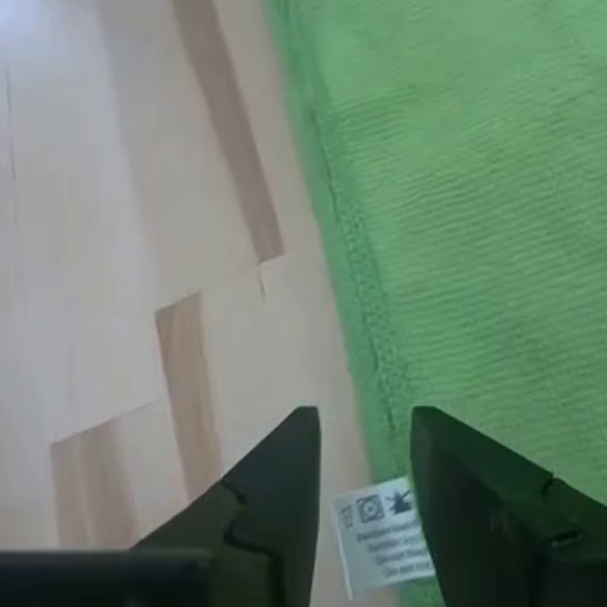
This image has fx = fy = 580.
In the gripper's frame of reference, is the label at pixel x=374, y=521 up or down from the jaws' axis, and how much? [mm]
It's 32 millimeters down.
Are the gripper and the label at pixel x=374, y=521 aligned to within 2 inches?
yes
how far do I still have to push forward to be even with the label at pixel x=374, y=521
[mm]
Close to 12 millimeters.
